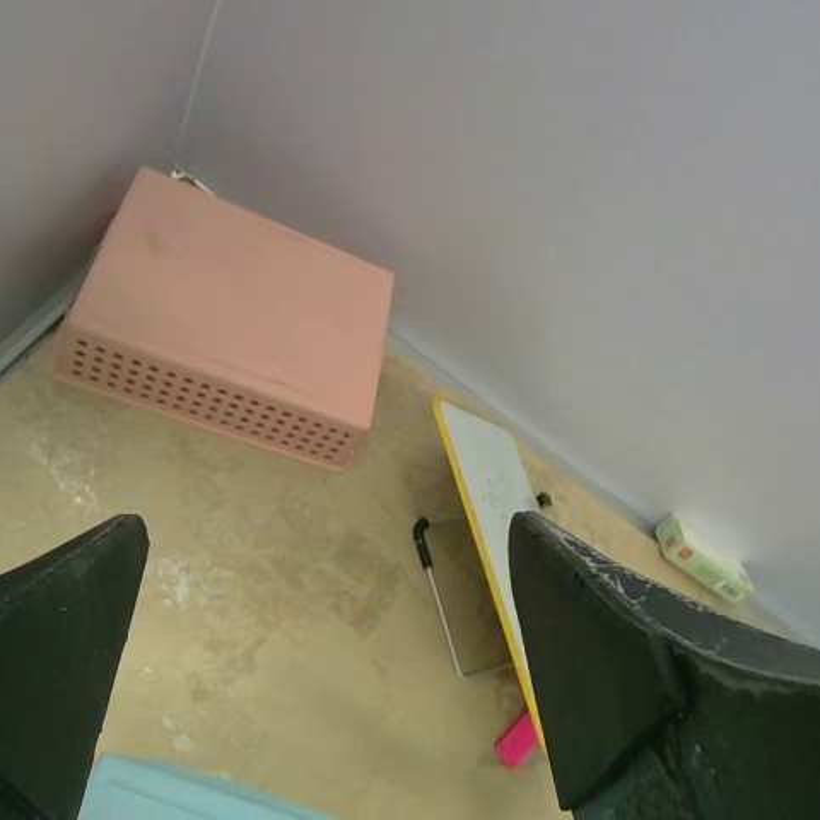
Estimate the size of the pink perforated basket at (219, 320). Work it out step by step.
Physical size ~ 26.3 cm
Edge pixels: (92, 268), (376, 386)
Size in the image = sqrt((376 - 92)**2 + (386 - 268)**2) = 308 px
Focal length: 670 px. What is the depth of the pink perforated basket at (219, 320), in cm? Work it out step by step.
Distance from the camera = focal length * physical size / size in the image = 670 * 26.3 / 308 = 57.2 cm
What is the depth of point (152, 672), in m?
0.51
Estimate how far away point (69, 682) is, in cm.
10.6
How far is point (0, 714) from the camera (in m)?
0.09
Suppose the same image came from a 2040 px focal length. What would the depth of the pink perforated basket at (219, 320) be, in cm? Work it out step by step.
Distance from the camera = focal length * physical size / size in the image = 2040 * 26.3 / 308 = 174.2 cm
